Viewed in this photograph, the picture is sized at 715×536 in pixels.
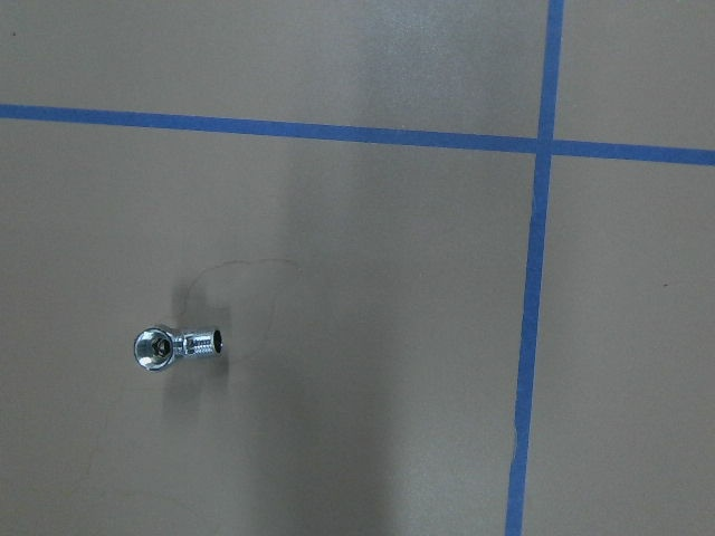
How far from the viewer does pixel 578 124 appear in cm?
34.3

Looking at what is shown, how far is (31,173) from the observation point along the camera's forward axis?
36.9cm

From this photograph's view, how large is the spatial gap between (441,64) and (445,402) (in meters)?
0.228

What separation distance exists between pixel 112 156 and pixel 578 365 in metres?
0.349

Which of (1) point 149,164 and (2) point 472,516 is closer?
(2) point 472,516

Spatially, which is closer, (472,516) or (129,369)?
(472,516)

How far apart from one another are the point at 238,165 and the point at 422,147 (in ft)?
0.420

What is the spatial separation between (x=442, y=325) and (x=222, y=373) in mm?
153

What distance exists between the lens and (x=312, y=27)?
1.181 feet

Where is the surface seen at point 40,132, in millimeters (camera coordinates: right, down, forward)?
(-229, -97, 370)

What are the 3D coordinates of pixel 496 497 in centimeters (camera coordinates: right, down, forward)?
(9.0, 15.0, 33.4)

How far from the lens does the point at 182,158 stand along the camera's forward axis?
36.2 cm

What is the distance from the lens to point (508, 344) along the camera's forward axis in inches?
13.34

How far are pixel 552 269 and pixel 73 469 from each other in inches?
13.91

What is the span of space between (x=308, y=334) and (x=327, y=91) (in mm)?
168

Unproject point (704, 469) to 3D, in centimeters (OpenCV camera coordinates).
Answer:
(22.0, 12.9, 32.6)

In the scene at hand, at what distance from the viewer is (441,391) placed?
0.340 meters

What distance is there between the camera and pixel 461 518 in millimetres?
335

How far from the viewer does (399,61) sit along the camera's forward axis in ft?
1.162

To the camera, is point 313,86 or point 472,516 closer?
point 472,516

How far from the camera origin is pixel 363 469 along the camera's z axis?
0.341 meters
